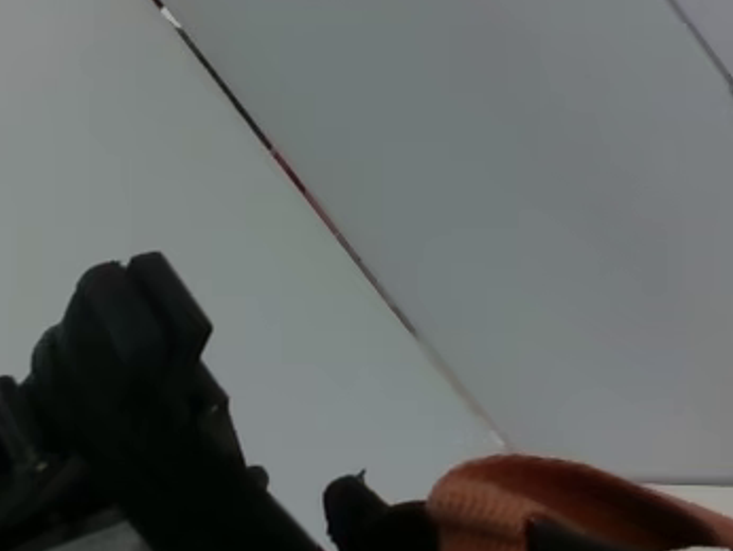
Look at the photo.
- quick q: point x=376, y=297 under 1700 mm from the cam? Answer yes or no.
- yes
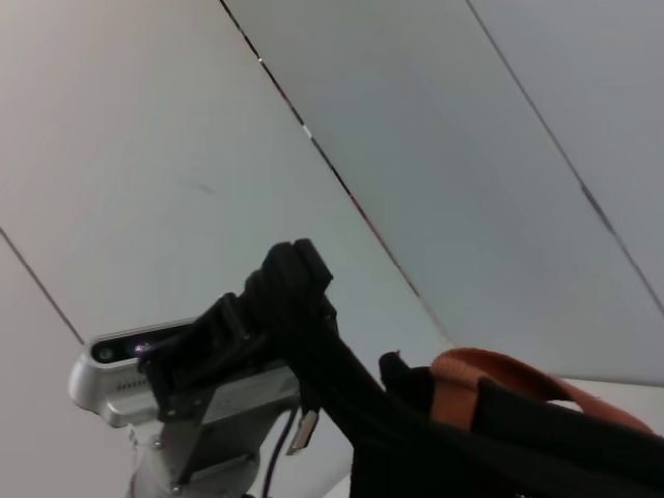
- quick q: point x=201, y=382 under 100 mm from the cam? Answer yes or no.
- no
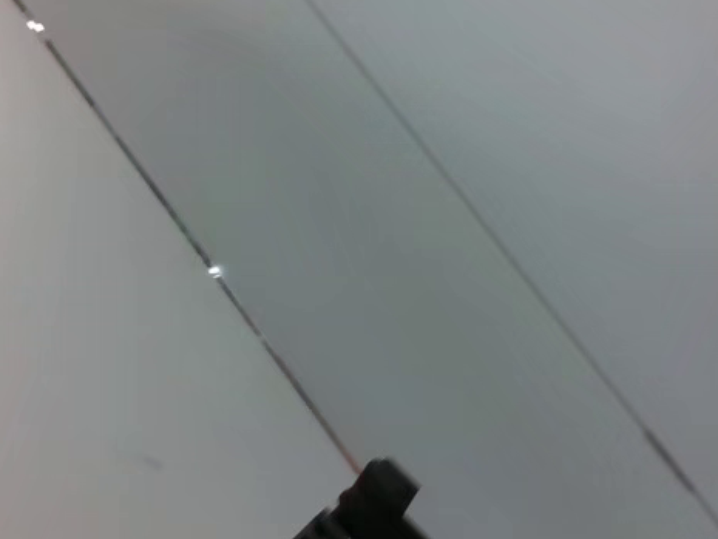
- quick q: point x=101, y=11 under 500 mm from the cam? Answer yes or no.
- no
